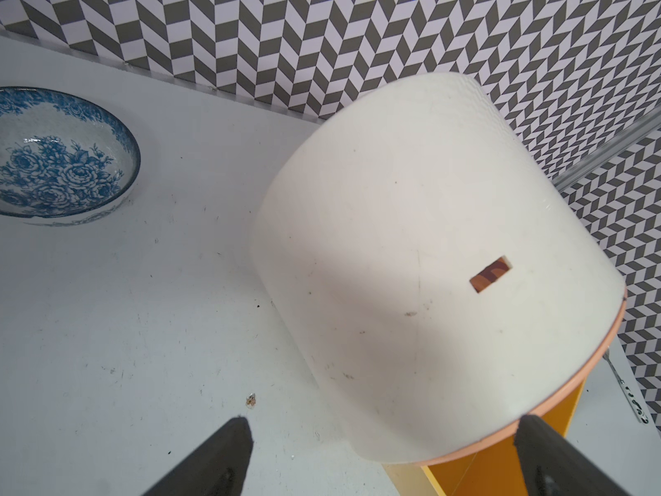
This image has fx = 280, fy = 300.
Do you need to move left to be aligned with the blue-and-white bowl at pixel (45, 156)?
Yep
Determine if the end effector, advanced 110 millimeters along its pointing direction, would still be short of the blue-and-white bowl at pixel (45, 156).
Yep
